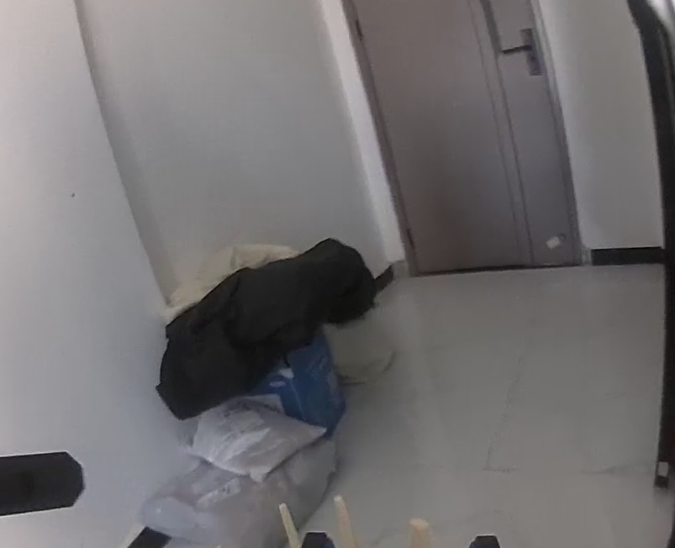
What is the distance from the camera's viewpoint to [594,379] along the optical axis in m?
1.28

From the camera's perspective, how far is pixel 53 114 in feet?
3.38

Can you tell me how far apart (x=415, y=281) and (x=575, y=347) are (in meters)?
1.09

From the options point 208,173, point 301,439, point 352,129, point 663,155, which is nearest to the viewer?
point 663,155

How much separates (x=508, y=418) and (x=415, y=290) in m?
1.16

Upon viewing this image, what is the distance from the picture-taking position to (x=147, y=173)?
1.29 meters

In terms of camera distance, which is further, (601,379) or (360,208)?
(360,208)

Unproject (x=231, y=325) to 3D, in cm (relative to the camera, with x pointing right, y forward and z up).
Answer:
(-23.0, 111.3, -10.6)

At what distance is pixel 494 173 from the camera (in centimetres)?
223.0

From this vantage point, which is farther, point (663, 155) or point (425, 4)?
point (425, 4)

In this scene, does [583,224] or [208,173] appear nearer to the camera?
[208,173]

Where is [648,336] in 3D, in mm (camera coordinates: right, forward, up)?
(970, 1417, -151)

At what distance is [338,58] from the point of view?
7.486 ft

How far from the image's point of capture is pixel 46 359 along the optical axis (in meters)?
0.96

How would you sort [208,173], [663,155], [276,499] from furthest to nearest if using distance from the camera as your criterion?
[208,173] → [276,499] → [663,155]

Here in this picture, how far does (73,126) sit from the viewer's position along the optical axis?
1080mm

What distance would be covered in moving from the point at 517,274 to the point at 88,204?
5.806ft

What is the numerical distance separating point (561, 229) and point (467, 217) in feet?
1.42

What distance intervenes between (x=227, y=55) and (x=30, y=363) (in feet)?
3.78

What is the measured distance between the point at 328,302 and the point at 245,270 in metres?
0.21

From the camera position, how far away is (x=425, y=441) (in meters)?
1.23

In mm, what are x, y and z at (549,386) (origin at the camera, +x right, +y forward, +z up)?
(578, 1310, -291)

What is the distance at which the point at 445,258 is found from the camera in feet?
8.16
